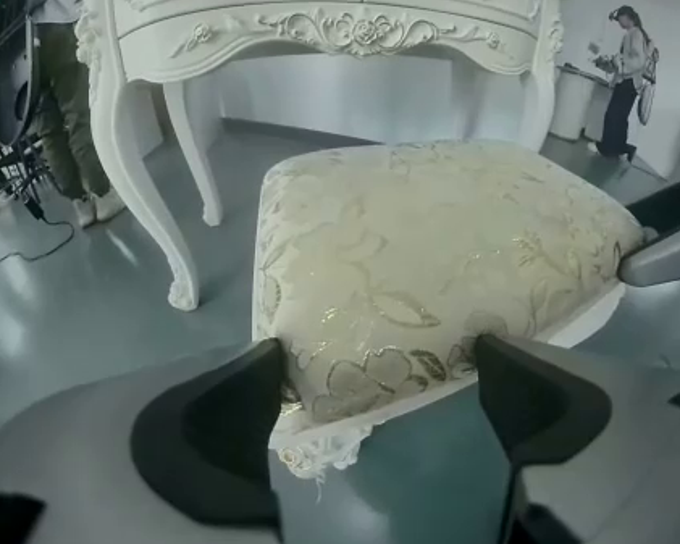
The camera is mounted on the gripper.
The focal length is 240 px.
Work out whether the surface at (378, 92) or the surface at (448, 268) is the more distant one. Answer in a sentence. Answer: Depth comparison of the surface at (378, 92) and the surface at (448, 268): the farther is the surface at (378, 92).
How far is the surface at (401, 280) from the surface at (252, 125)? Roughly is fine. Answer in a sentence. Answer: Taking depth into account, the surface at (401, 280) and the surface at (252, 125) are 6 feet apart.
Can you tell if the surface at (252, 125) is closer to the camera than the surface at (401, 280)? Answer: Nope.
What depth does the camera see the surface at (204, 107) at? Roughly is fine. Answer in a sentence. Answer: In camera coordinates, the surface at (204, 107) has a depth of 4 feet.
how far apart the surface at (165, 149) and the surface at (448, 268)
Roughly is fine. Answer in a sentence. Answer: The real-world distance between the surface at (165, 149) and the surface at (448, 268) is approximately 7 feet.
